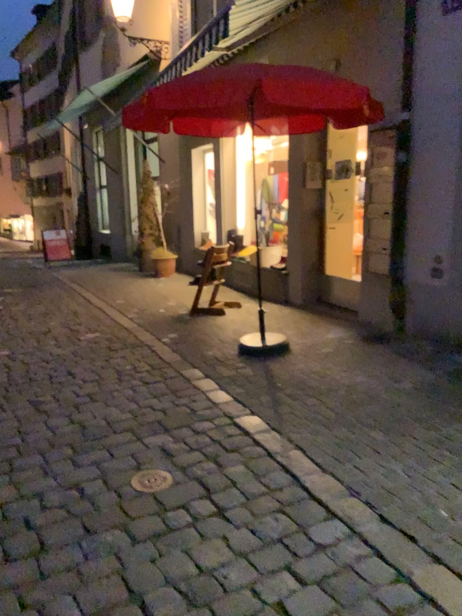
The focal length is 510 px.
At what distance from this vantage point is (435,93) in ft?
12.6

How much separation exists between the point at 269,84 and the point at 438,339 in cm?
230

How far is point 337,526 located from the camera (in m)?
2.02

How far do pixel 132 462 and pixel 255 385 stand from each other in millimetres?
1181

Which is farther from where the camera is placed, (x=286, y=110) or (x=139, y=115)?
(x=139, y=115)

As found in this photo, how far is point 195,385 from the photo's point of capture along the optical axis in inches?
140

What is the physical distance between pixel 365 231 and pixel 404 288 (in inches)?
24.7

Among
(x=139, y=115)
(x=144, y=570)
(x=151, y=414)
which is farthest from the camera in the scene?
(x=139, y=115)

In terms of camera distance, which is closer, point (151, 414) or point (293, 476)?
point (293, 476)

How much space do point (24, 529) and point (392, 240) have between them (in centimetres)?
353

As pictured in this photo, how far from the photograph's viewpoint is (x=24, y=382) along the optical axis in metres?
3.63

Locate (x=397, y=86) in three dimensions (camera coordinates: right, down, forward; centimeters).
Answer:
(135, -174, 414)

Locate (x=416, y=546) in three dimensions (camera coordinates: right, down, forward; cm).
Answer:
(69, 90, 189)

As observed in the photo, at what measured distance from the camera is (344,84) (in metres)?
3.25

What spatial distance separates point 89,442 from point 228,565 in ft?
3.92

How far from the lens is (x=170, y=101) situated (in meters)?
3.27

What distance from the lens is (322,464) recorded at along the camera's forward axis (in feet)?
8.06

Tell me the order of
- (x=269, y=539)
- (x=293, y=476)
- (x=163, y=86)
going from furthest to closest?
(x=163, y=86), (x=293, y=476), (x=269, y=539)

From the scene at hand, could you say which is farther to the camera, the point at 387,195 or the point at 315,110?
the point at 387,195

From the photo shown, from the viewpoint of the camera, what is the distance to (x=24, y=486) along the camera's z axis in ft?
7.58

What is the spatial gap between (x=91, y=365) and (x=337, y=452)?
2.20 meters

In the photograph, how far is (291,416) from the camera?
2988 millimetres

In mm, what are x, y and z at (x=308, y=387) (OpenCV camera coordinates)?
(515, 569, 3377)
